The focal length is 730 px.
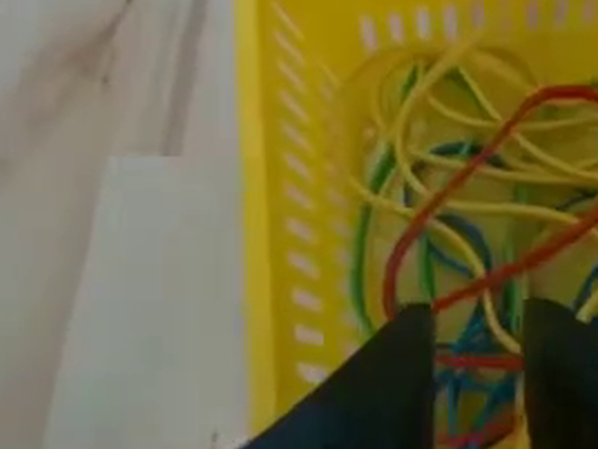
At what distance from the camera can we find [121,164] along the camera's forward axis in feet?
0.69

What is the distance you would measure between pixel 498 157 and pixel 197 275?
0.08 m

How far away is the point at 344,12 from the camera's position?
17.2 centimetres

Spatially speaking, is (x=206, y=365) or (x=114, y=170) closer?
(x=206, y=365)

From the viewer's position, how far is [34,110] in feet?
0.73

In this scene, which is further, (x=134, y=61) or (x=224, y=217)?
(x=134, y=61)

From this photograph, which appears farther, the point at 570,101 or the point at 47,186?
the point at 47,186

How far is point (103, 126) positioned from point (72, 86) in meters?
0.02

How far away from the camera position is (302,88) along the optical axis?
0.16 metres

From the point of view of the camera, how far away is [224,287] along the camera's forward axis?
191mm

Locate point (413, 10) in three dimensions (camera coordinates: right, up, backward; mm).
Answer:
(28, 53, -175)

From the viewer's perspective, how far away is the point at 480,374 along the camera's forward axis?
15.7cm

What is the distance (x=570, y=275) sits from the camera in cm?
16.0

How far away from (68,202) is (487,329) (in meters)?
0.12

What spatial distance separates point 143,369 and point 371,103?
0.09 metres

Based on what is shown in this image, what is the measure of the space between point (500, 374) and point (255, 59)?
0.276 ft

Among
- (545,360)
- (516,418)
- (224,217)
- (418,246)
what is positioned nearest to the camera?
(545,360)

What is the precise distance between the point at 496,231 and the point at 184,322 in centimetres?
8.2

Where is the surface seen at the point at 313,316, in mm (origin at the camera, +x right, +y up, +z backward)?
(3, -18, -142)

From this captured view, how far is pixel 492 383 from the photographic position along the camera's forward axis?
0.16 m

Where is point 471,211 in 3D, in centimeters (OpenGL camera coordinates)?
(4.2, 0.3, -16.9)

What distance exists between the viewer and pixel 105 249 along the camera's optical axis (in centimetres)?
20.3

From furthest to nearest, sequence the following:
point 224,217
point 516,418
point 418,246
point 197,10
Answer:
point 197,10
point 224,217
point 418,246
point 516,418
